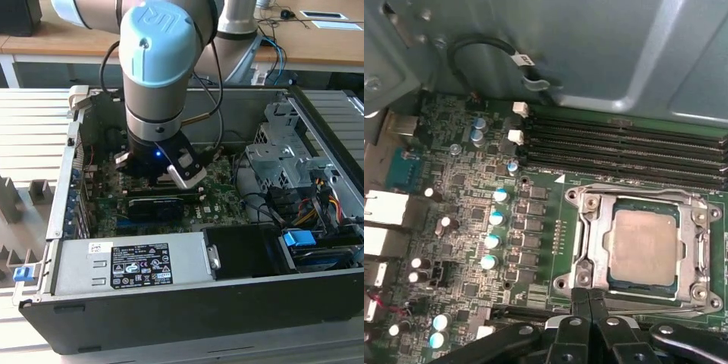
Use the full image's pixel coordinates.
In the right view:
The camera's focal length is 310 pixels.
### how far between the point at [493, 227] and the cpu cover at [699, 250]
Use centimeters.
roughly 12.8 centimeters

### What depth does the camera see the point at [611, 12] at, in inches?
The point at [611, 12] sits about 5.5 inches away.

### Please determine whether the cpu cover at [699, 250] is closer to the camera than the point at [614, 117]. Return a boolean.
True

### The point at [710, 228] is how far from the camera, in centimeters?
The point at [710, 228] sits about 18.8 centimeters away.

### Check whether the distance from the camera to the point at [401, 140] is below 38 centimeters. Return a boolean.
True

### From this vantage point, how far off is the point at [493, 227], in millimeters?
Looks like 193 millimeters.

